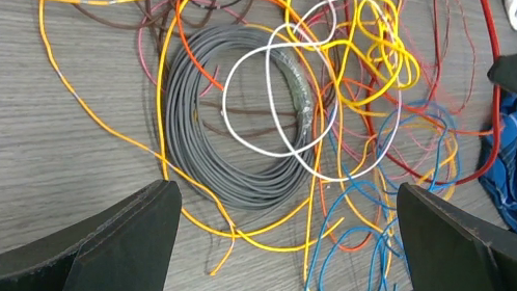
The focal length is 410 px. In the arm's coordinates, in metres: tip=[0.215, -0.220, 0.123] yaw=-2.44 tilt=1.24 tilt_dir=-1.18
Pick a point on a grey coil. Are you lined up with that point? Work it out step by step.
Grey coil: pixel (244, 189)
Spot straight below the gripper: (161, 212)
Error right in the picture ≈ 0.049 m
Error up in the picture ≈ 0.016 m
Picture right, in the arm's axes = (cos(yaw), sin(yaw)) = (cos(-2.44), sin(-2.44)) = (-0.764, -0.645)
Picture up, in the arm's axes = (-sin(yaw), cos(yaw)) = (0.645, -0.764)
Move = error right × picture right + error up × picture up = 0.049 × (-0.764, -0.645) + 0.016 × (0.645, -0.764) = (-0.027, -0.044) m
New position = tip + move = (0.215, -0.220) + (-0.027, -0.044) = (0.188, -0.264) m
Length of the move = √((-0.027)² + (-0.044)²) = 0.052 m
Lined up (within 0.02 m)? 0.052 ≥ 0.02, so no
